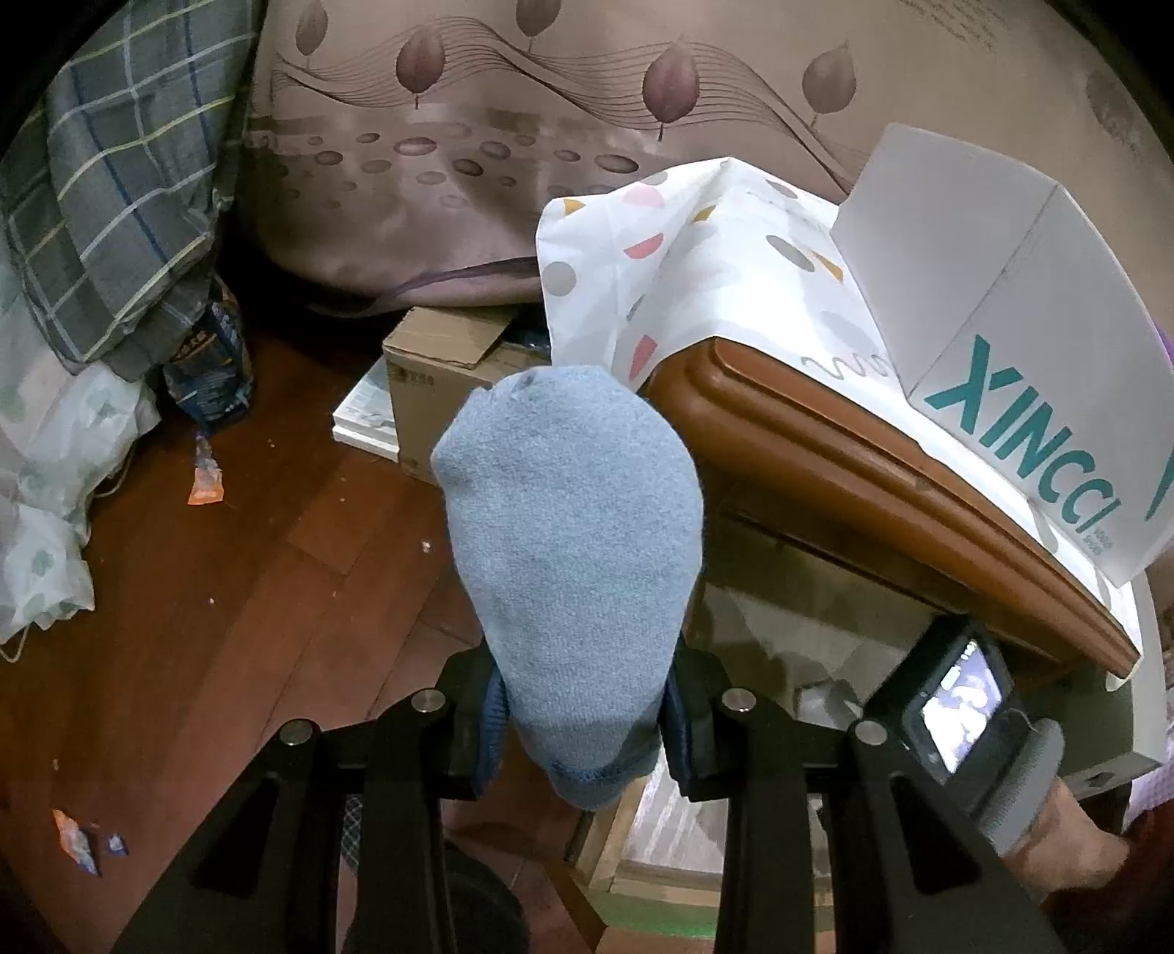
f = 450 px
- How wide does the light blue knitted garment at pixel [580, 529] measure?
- about 48 mm
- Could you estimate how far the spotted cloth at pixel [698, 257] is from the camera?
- about 185 mm
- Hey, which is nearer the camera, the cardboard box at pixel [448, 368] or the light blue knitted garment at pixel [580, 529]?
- the light blue knitted garment
